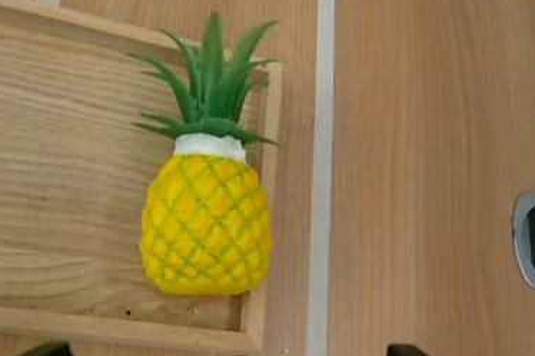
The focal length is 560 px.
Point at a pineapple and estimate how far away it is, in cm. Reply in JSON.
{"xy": [206, 220], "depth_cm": 22.8}
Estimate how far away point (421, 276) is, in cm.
33.1
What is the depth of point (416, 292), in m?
0.327
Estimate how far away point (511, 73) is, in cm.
40.6
